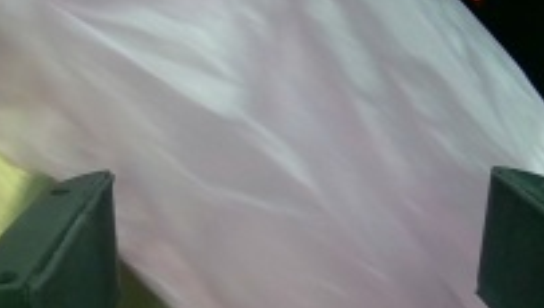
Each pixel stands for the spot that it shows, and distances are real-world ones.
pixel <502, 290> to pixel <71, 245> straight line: 3 inches.
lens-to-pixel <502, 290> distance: 4 inches.
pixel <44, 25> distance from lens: 5 inches.
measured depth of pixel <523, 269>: 4 inches.
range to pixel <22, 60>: 5 inches.
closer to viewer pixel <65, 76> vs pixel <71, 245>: Pixel <71, 245>.
